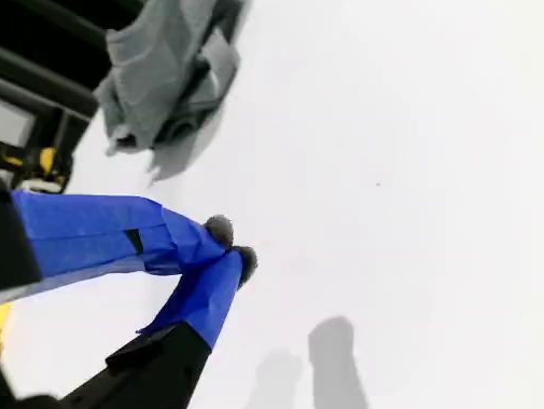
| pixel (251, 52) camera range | 309 mm |
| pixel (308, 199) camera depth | 199 mm |
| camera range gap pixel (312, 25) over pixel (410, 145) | 89 mm |
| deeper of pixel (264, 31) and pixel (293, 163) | Pixel (264, 31) |
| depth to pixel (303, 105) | 229 mm |
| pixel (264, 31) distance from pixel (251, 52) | 15 mm |
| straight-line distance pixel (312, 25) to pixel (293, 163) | 83 mm |
